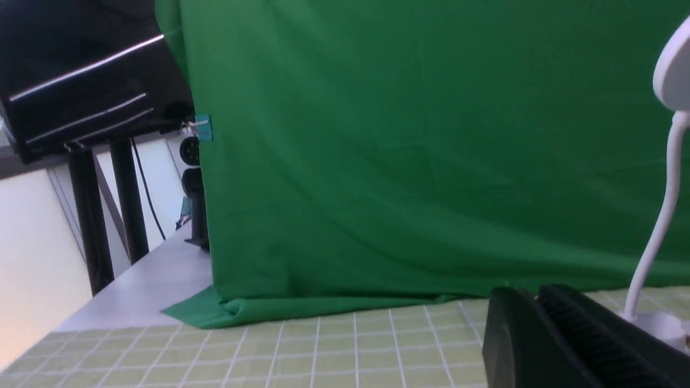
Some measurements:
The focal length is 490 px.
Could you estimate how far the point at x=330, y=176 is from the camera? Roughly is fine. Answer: About 0.62 meters.
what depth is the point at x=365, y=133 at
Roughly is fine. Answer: I'd estimate 0.61 meters.
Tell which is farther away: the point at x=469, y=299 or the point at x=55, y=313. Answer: The point at x=55, y=313 is farther.
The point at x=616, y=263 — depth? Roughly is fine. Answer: Roughly 0.64 meters.
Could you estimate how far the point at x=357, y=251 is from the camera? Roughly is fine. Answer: The camera is 0.66 meters from the point at x=357, y=251.
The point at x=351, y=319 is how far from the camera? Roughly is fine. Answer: 0.63 meters, roughly.
